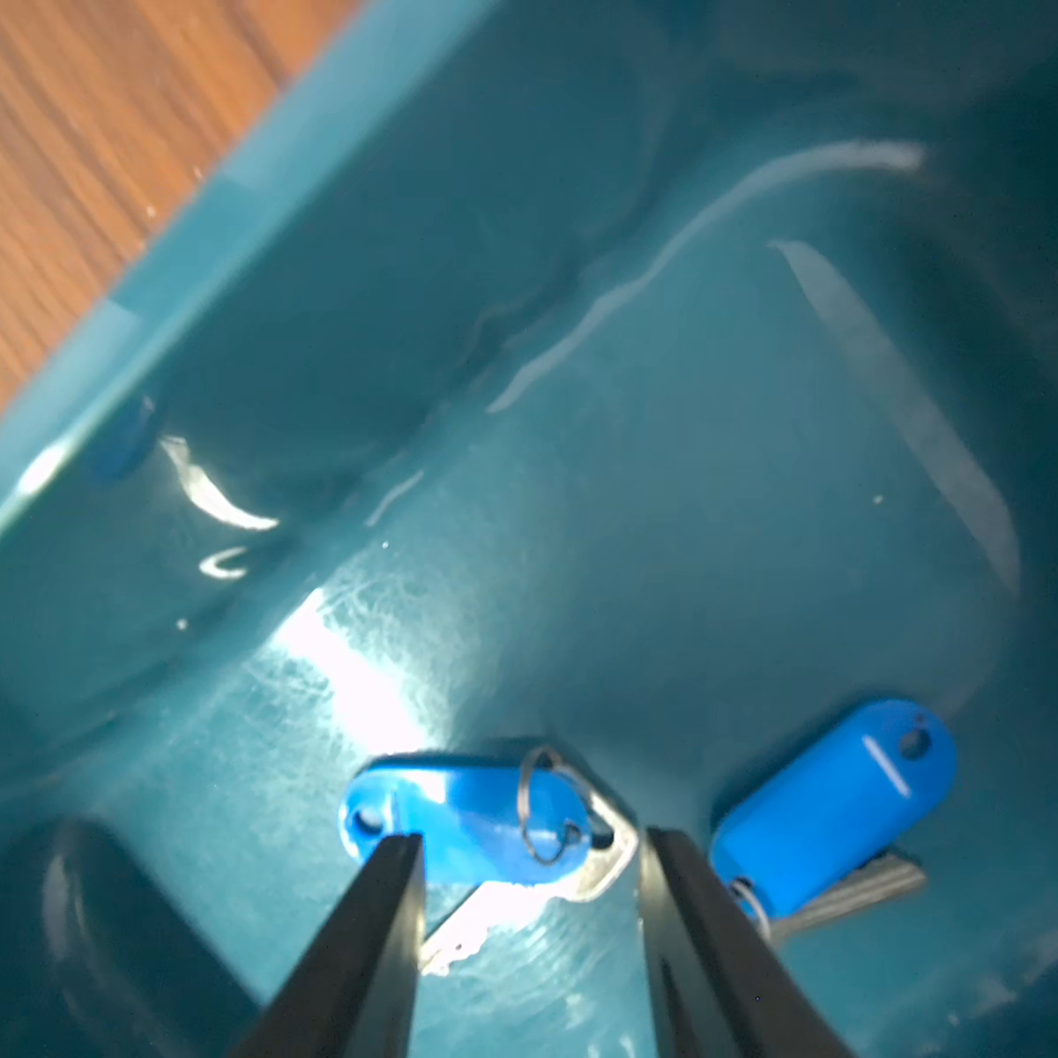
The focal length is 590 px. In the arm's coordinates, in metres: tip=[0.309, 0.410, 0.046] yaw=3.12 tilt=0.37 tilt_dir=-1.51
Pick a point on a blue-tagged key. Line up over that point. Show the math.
Blue-tagged key: pixel (460, 826)
Spot straight below the gripper: (540, 812)
Offset right in the picture ≈ -0.016 m
Offset up in the picture ≈ -0.003 m
Picture right, in the arm's axes = (cos(yaw), sin(yaw)) = (cos(3.12), sin(3.12)) = (-1.000, 0.022)
Picture up, in the arm's axes = (-sin(yaw), cos(yaw)) = (-0.022, -1.000)
Move = offset right · picture right + offset up · picture up = -0.016 · (-1.000, 0.022) + (-0.003) · (-0.022, -1.000) = (0.016, 0.003) m
Goal = tip + move = (0.309, 0.410) + (0.016, 0.003) = (0.325, 0.413) m
Distance to move = √(0.016² + 0.003²) = 0.016 m
Lined up already (within 0.02 m)? 0.016 < 0.02, so yes
